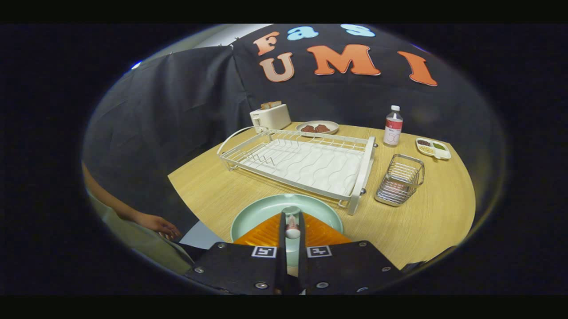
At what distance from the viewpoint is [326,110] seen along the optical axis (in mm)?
725

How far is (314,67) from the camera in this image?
0.584 meters

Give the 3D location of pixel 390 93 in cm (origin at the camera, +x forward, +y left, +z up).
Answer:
(45.8, -46.6, 37.7)

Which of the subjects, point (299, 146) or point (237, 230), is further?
point (299, 146)

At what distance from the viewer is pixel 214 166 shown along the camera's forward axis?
543 millimetres

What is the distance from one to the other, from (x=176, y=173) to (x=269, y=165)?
1.664 ft

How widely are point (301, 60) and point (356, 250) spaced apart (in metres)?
0.887

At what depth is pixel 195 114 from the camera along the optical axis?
2.882 feet

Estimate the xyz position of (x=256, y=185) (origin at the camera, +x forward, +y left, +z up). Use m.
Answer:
(0.391, 0.086, -0.064)

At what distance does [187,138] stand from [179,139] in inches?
2.69

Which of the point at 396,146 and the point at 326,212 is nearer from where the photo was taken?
the point at 326,212

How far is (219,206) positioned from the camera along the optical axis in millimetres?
342

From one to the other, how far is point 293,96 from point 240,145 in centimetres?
52.9

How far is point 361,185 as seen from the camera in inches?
8.29

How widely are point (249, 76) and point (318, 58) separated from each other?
0.557 meters

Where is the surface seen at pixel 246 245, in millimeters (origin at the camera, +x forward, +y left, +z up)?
(71, 24, -55)

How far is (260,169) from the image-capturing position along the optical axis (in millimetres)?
455

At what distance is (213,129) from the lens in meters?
1.035

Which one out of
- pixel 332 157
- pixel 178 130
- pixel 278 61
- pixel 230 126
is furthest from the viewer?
pixel 230 126

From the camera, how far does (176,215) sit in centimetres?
89.8

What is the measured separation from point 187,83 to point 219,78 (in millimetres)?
274

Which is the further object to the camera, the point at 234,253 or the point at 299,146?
the point at 299,146

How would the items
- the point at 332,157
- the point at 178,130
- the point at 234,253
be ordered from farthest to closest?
the point at 178,130 > the point at 332,157 > the point at 234,253
